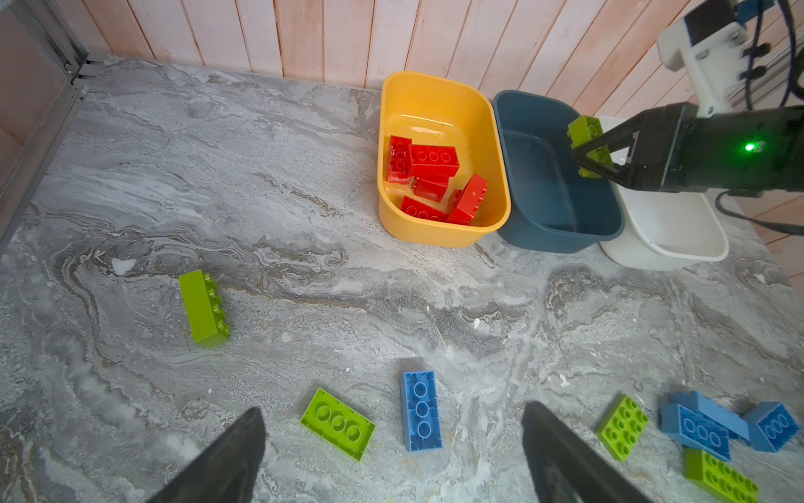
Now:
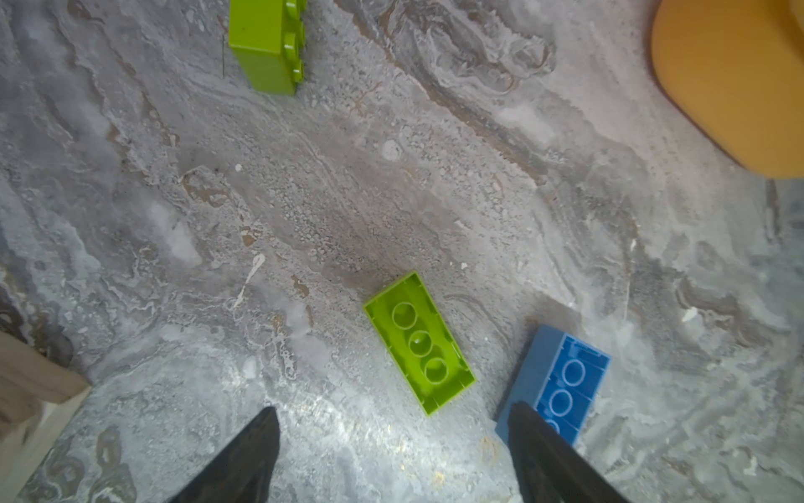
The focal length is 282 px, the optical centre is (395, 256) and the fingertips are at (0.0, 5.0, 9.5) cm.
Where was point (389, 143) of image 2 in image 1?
[284, 334]
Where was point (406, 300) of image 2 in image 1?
[321, 405]
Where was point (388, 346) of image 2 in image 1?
[324, 437]
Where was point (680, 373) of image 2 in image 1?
[491, 354]
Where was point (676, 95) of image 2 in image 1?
[409, 238]
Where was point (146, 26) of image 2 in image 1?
[144, 351]
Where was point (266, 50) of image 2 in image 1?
[211, 335]
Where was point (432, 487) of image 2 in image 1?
out of view
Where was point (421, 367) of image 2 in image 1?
[345, 437]
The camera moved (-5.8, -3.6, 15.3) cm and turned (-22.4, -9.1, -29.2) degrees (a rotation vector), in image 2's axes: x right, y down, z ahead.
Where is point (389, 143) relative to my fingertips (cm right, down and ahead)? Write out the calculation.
Match in image 1: (284, 334)
Lens distortion: small
With the camera's turn undone = (284, 334) rotated by (22.4, 9.1, 29.2) degrees = (336, 175)
Disparity in x = 336 - 389 = -53 px
Pixels from centre = 336 - 395 = -59 px
Depth = (focal length · move right - pixels from centre · move ahead) / disparity = (282 · (-5.8) - (-59) · 15.3) / (-53) = (-1635.6 - (-902.7)) / (-53) = -732.9 / (-53) = 13.8 cm
Right of the camera ≈ -0.3 cm
Down from the camera ≈ -5.2 cm
From the fingertips = (right, down, depth) - fingertips = (-0.3, -5.2, 13.8) - (0.0, 5.0, 9.5) = (-0.3, -10.2, 4.3) cm
Between the fingers? no
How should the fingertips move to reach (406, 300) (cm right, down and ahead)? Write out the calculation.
Match in image 1: (321, 405)
Lens distortion: small, but non-square pixels can throw off triangulation
Depth by eye ≈ 14.2 cm
Right of the camera = (x - centre x) · depth / focal length = (406 - 395) · 14.2 / 282 = 0.6 cm
Down from the camera = (y - centre y) · depth / focal length = (300 - 256) · 14.2 / 282 = 2.2 cm
From the fingertips = (right, down, depth) - fingertips = (0.6, 2.2, 14.2) - (0.0, 5.0, 9.5) = (0.6, -2.8, 4.7) cm
Between the fingers? no
